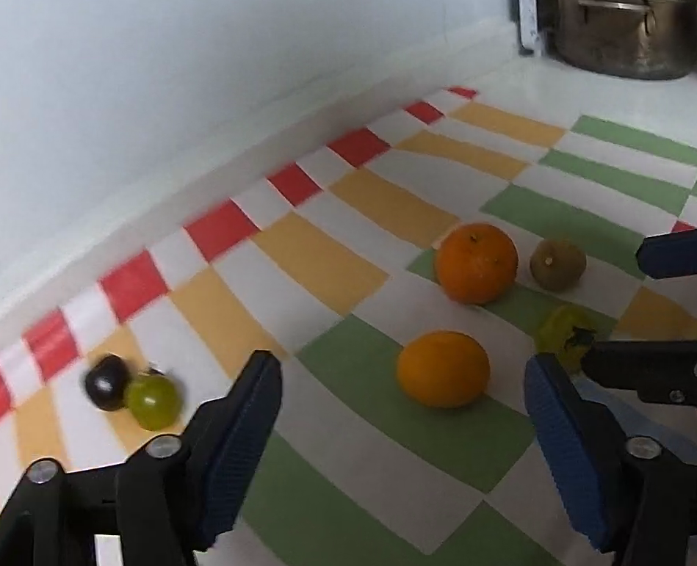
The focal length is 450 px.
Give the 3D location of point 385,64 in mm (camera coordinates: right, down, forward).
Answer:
(32, -203, 386)

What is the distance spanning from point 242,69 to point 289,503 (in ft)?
0.954

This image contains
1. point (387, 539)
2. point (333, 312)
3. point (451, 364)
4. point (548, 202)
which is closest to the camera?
point (387, 539)

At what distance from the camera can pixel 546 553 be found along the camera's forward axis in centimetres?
12.8

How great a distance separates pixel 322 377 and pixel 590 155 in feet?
0.833

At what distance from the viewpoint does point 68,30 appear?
0.211 m

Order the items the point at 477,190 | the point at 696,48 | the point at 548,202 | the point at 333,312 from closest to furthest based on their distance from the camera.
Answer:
1. the point at 333,312
2. the point at 548,202
3. the point at 477,190
4. the point at 696,48

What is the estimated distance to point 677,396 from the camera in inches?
3.86

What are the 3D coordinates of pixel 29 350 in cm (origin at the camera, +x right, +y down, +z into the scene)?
(-22.3, 5.1, 25.4)

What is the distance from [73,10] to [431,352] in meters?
0.287

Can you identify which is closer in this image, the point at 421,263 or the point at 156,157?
the point at 421,263

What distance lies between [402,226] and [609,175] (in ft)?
0.509

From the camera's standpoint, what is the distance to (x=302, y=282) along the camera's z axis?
0.264m

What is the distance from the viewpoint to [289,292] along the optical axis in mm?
260

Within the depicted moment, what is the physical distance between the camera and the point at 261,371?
0.109 m

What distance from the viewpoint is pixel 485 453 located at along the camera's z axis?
0.539 feet

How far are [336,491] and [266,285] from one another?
138 mm

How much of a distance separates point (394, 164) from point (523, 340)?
0.634 ft

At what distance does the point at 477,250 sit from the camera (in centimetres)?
20.6

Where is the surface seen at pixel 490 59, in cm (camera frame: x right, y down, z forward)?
(16.2, -26.1, 46.1)

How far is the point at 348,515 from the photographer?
0.159m

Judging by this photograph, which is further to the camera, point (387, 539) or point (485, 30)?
point (485, 30)

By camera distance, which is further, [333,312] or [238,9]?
[238,9]
